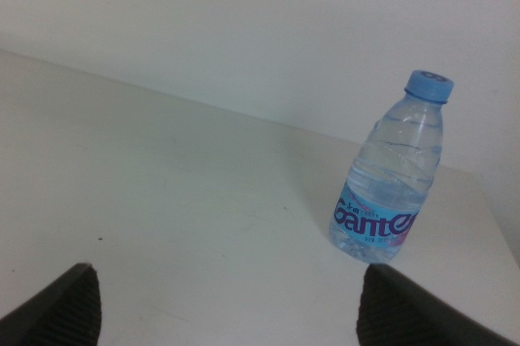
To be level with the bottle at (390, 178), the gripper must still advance 22.9 centimeters.
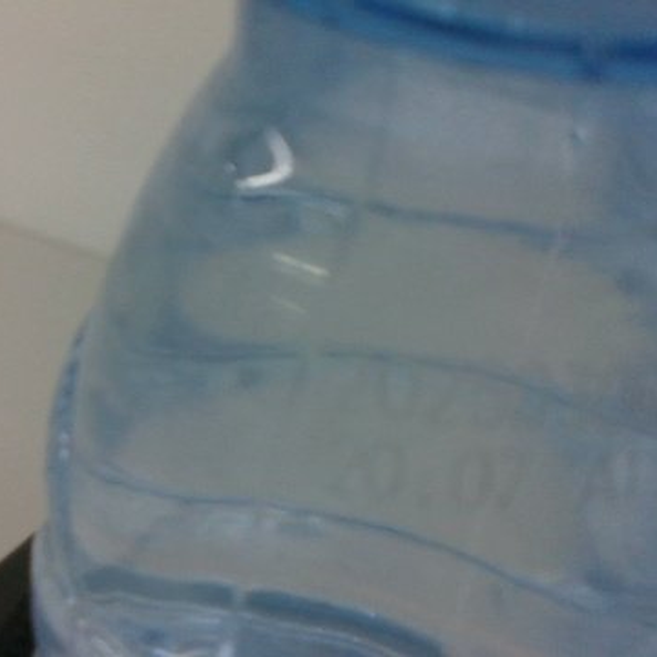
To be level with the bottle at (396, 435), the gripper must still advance 23.6 centimeters.
